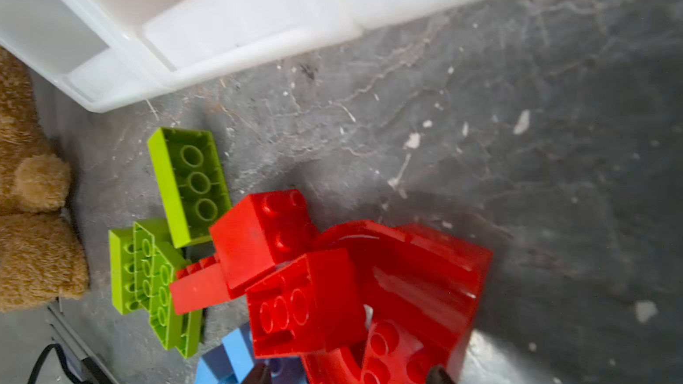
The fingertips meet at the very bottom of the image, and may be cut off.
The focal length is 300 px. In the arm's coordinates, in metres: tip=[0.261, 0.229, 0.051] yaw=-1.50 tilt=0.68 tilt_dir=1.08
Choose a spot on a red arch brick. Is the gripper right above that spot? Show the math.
Red arch brick: at (406, 357)
Spot straight below the gripper: (379, 355)
Error right in the image ~ 0.010 m
Error up in the image ~ 0.002 m
Image right, in the arm's axes = (cos(yaw), sin(yaw)) = (cos(-1.50), sin(-1.50)) = (0.071, -0.997)
Image up, in the arm's axes = (-sin(yaw), cos(yaw)) = (0.997, 0.071)
Move = error right * image right + error up * image up = 0.010 * (0.071, -0.997) + 0.002 * (0.997, 0.071) = (0.003, -0.010) m
Target = tip + move = (0.261, 0.229) + (0.003, -0.010) = (0.264, 0.219) m
Distance to move = sqrt(0.003**2 + (-0.010)**2) = 0.010 m
Lined up (within 0.02 m)? 0.010 < 0.02, so yes
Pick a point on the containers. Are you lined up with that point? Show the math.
Containers: at (228, 23)
Spot straight below the gripper: (379, 355)
Error right in the image ~ -0.057 m
Error up in the image ~ 0.113 m
Image right, in the arm's axes = (cos(yaw), sin(yaw)) = (cos(-1.50), sin(-1.50)) = (0.071, -0.997)
Image up, in the arm's axes = (-sin(yaw), cos(yaw)) = (0.997, 0.071)
Move = error right * image right + error up * image up = -0.057 * (0.071, -0.997) + 0.113 * (0.997, 0.071) = (0.109, 0.065) m
Target = tip + move = (0.261, 0.229) + (0.109, 0.065) = (0.370, 0.294) m
Distance to move = sqrt(0.109**2 + 0.065**2) = 0.127 m
Lined up (within 0.02 m)? 0.127 >= 0.02, so no
